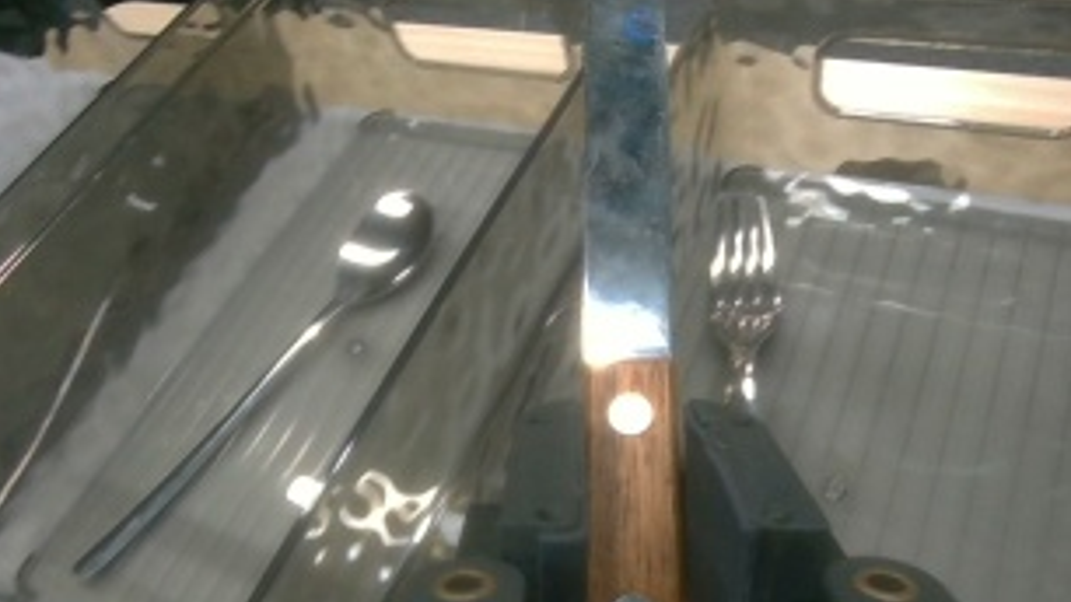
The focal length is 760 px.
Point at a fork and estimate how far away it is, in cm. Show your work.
Position in the image: (743, 278)
Edge pixels: (712, 301), (782, 301)
Span in the image = 782 - 712 = 70 px
Actual span ≈ 2.4 cm
Distance = focal length · actual span / span in the image = 760 · 2.4 / 70 = 26.1 cm
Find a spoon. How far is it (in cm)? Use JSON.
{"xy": [383, 246], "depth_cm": 29.4}
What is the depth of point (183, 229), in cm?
31.9
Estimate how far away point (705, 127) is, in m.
0.27
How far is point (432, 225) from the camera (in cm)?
30.2
